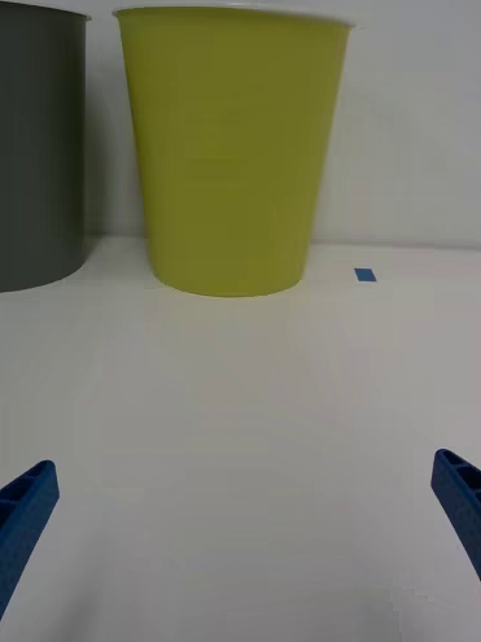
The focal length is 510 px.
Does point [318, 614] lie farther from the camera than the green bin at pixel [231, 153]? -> No.
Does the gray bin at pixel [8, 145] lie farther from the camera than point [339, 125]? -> No.
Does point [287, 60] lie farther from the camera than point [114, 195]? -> No.
